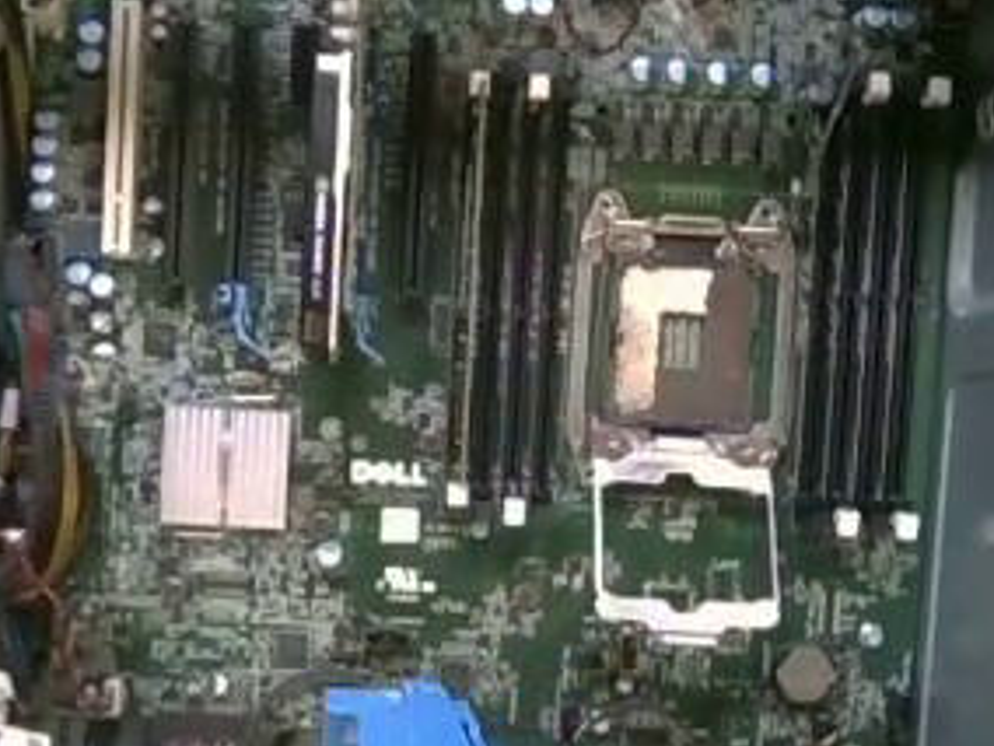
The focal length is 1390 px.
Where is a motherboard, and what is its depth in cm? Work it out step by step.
Position in the image: (505, 243)
Edge pixels: (63, 271), (937, 316)
Span in the image = sqrt((937 - 63)^2 + (316 - 271)^2) = 875 px
True span ≈ 31.1 cm
Depth = focal length * true span / span in the image = 1390 * 31.1 / 875 = 49.4 cm
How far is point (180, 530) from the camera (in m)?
0.498
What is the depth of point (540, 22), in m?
0.485
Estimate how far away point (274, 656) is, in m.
0.505
